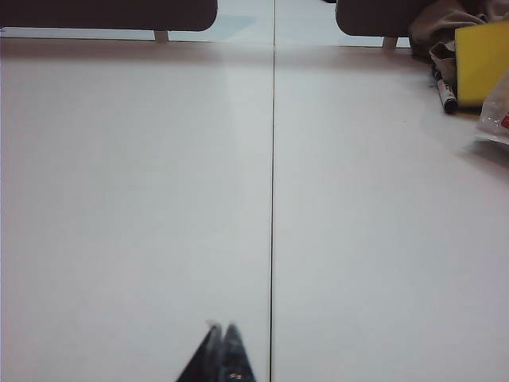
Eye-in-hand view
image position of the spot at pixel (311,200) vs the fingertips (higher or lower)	higher
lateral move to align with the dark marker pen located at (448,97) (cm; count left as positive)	-23.2
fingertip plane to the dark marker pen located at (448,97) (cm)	38.0
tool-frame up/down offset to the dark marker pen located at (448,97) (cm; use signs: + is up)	-5.4
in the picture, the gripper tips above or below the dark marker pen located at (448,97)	below
